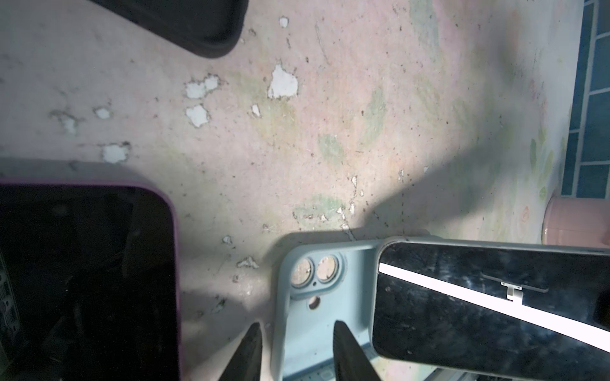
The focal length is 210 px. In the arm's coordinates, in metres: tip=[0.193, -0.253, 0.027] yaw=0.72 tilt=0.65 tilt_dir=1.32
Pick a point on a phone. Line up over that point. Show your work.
Phone: pixel (473, 304)
Going straight down, the gripper lands at: (280, 317)
Error right in the image ≈ 0.091 m
Error up in the image ≈ 0.000 m
Image right, in the arm's axes = (cos(yaw), sin(yaw)) = (cos(0.72), sin(0.72)) = (0.752, 0.659)
Image up, in the arm's axes = (-sin(yaw), cos(yaw)) = (-0.659, 0.752)
Move = error right · image right + error up · image up = 0.091 · (0.752, 0.659) + 0.000 · (-0.659, 0.752) = (0.068, 0.060) m
Goal = tip + move = (0.193, -0.253) + (0.068, 0.060) = (0.261, -0.193) m
Distance to move = √(0.068² + 0.060²) = 0.091 m
Already lined up (within 0.02 m)? 0.091 ≥ 0.02, so no
